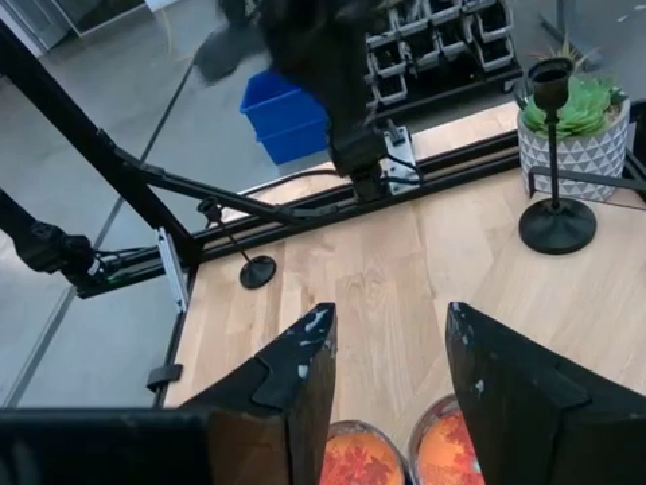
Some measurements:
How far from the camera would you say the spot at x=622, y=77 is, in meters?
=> 2.077m
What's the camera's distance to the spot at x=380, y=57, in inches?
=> 89.1in
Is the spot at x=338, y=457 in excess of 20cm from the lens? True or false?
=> true
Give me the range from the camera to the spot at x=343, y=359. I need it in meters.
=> 0.586m
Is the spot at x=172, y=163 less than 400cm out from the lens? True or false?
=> true
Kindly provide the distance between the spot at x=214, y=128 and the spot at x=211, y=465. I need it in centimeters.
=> 345.3cm
